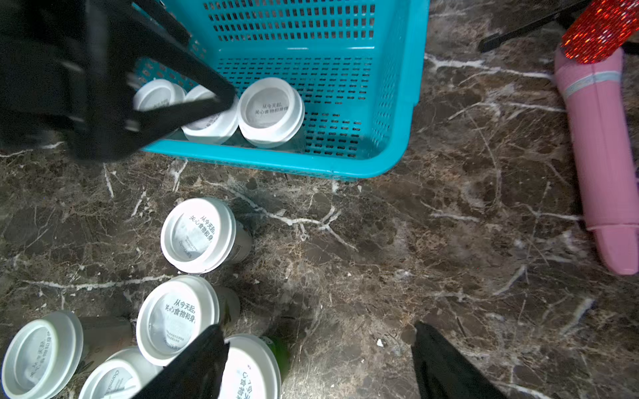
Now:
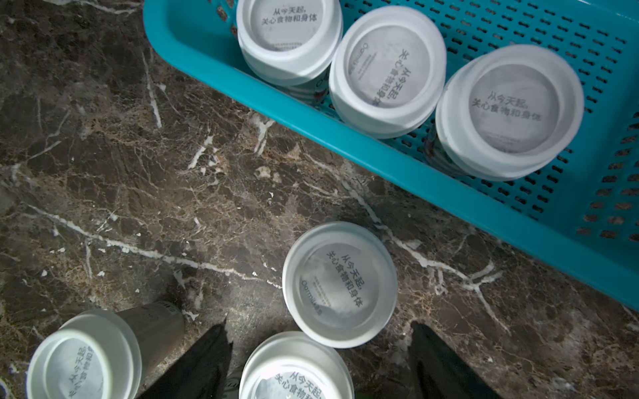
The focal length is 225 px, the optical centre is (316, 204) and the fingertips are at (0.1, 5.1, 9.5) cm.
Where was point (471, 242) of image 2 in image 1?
[316, 198]
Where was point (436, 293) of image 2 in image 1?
[302, 240]
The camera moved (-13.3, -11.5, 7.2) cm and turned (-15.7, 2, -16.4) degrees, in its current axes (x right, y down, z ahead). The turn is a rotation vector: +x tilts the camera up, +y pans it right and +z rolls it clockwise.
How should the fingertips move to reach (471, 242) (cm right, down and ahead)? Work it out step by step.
In image 1: (316, 198)
Lens distortion: small
With the camera's turn undone = (316, 198) rotated by (15.7, -2, 16.4) degrees = (319, 134)
Shift in x = 319 - 471 = -152 px
Pixels from centre = 319 - 316 = 3 px
Depth = (focal length · move right - pixels from centre · move ahead) / shift = (225 · (-13.3) - 3 · 7.2) / (-152) = (-2992.5 - 21.6) / (-152) = -3014.1 / (-152) = 19.8 cm
Right of the camera ≈ 13.7 cm
Down from the camera ≈ 3.1 cm
Offset = (right, down, depth) - fingertips = (13.7, 3.1, 19.8) - (0.1, 5.1, 9.5) = (13.6, -2.0, 10.3) cm
Would closing now pinch that exact spot? no
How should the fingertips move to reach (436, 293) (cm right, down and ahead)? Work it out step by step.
In image 1: (302, 240)
Lens distortion: small
With the camera's turn undone = (302, 240) rotated by (15.7, -2, 16.4) degrees = (293, 172)
Shift in x = 293 - 436 = -143 px
Pixels from centre = 293 - 316 = -23 px
Depth = (focal length · move right - pixels from centre · move ahead) / shift = (225 · (-13.3) - (-23) · 7.2) / (-143) = (-2992.5 - (-165.6)) / (-143) = -2826.9 / (-143) = 19.8 cm
Right of the camera ≈ 10.7 cm
Down from the camera ≈ 7.2 cm
Offset = (right, down, depth) - fingertips = (10.7, 7.2, 19.8) - (0.1, 5.1, 9.5) = (10.6, 2.1, 10.3) cm
Would closing now pinch that exact spot? no
